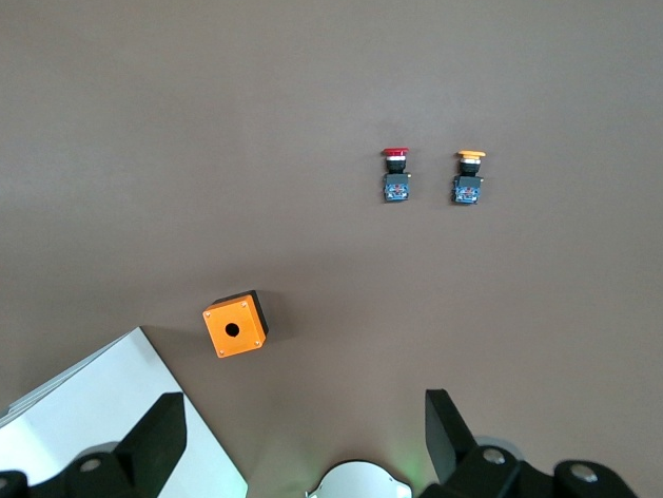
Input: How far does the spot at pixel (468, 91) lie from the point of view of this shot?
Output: Maybe 60.8 cm.
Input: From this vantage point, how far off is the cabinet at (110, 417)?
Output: I'd say 52.7 cm.
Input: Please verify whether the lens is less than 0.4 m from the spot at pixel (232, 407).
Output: No
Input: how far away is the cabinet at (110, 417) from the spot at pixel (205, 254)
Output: I get 26.6 cm.
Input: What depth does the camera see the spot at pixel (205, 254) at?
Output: The depth is 66.9 cm.
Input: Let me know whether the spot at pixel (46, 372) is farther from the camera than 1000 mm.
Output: No
